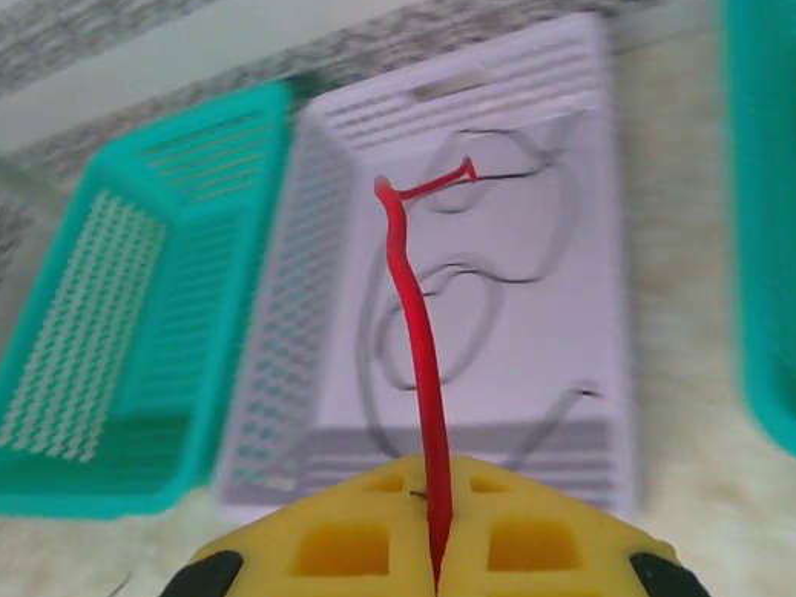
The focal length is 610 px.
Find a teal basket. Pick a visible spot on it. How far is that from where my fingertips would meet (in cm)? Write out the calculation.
Where the fingertips would meet: pixel (440, 486), depth ≈ 9.3 cm
Teal basket: pixel (100, 424), depth ≈ 55.0 cm
Forward = object depth - fingertip depth = 55.0 - 9.3 = 45.7 cm
Right of the fingertips ≈ -30.9 cm
Down from the fingertips ≈ 11.7 cm
Total distance = sqrt(forward^2 + right^2 + down^2) = sqrt(45.7^2 + (-30.9)^2 + 11.7^2) = 56.4 cm
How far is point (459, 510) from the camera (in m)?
0.07
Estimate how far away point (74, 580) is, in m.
0.50
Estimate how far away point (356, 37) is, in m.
0.52
